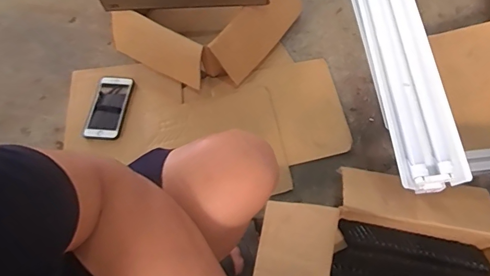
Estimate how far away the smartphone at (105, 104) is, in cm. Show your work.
Edges: (117, 77), (99, 139)
True size parallel to the image plane ~ 15.5 cm
Size in pixels = sqrt((117 - 99)**2 + (139 - 77)**2) = 65 px
Focal length ~ 400 px
Depth = focal length * true size / size in pixels = 400 * 15.5 / 65 = 95.4 cm
